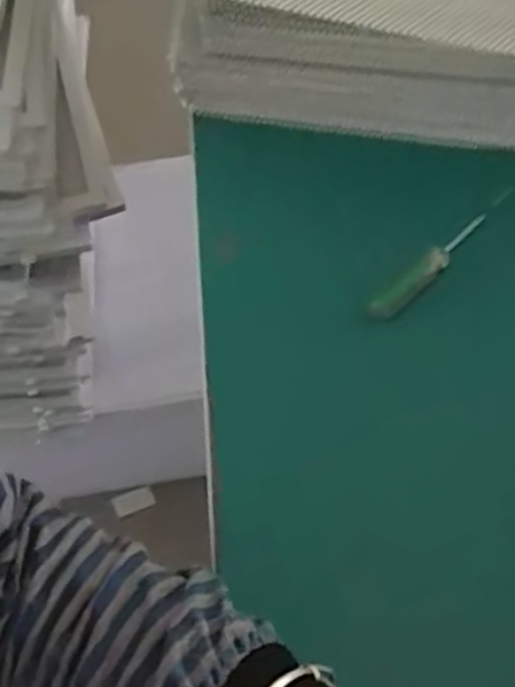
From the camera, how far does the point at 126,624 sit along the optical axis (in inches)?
10.73

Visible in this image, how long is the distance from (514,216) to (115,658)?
0.37 meters

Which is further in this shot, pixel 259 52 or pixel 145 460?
pixel 145 460

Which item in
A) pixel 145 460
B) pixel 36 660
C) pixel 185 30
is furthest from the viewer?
pixel 145 460

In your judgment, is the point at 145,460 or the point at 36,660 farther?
the point at 145,460

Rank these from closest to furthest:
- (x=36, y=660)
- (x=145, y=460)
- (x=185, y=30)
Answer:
1. (x=36, y=660)
2. (x=185, y=30)
3. (x=145, y=460)

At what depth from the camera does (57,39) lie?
58.3cm

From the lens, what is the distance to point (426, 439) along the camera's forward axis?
0.57m

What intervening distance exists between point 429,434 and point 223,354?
6.28 inches

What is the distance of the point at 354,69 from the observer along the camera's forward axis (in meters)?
0.52

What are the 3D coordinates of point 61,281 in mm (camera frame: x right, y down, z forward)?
(-166, -50, 666)

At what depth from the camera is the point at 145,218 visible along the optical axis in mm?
1075

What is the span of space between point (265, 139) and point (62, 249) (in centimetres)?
18.0

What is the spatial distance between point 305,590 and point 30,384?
1.366ft

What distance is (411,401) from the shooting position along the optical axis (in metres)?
0.57

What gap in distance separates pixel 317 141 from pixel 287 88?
0.123ft

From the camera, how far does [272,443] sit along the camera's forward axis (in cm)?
60.4

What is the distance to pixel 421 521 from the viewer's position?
1.885 ft

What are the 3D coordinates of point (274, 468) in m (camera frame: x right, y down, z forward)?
(0.013, 0.098, 0.605)

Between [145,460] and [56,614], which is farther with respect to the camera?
[145,460]

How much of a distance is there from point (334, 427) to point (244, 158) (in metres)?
0.20

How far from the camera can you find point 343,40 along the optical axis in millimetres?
504

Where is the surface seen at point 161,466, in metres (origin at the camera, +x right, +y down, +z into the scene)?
(-0.124, 0.159, 0.992)
